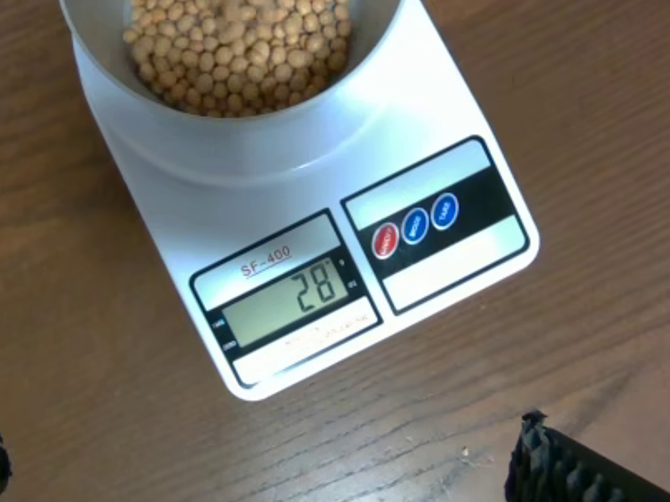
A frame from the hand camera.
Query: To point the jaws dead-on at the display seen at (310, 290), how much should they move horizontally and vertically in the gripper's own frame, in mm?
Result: It's 21 millimeters to the right and 39 millimeters down in the gripper's frame.
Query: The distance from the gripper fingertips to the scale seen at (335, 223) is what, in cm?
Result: Close to 15.0 centimeters.
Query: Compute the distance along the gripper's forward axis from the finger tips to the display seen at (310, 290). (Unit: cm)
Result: Approximately 13.3 centimeters.
